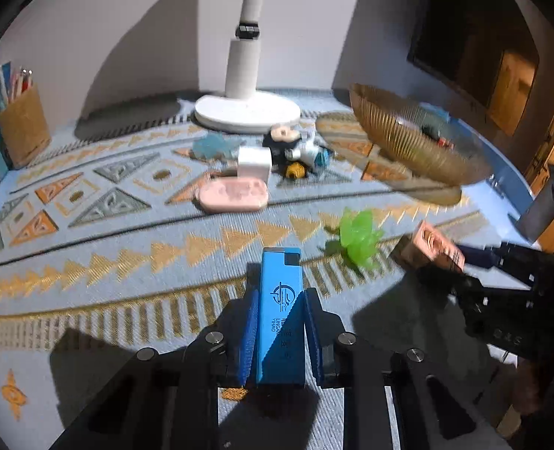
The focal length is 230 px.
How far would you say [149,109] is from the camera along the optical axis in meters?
0.301

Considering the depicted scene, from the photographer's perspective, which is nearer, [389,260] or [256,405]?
[256,405]

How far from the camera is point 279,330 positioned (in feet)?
0.338

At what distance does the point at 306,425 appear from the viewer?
8.4 centimetres

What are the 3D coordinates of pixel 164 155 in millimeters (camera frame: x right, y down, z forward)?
(-122, -76, 220)

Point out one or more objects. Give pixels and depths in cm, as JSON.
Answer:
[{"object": "slim blue case", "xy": [279, 304], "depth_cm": 11.2}]

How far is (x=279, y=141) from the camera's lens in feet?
0.687

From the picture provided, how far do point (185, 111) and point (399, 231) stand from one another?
0.335 meters

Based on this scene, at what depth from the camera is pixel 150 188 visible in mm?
184

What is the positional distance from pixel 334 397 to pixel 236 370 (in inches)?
2.98

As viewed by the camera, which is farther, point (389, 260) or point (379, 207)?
point (379, 207)

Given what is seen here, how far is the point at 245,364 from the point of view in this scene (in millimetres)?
67

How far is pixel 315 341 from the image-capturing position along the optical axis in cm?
7.4

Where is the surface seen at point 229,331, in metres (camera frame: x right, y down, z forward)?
(-0.018, 0.039, 0.077)

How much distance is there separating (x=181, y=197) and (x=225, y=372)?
154 mm

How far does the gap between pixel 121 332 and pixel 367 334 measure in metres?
0.152

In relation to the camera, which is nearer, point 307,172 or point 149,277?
point 149,277

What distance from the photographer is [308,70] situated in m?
0.376
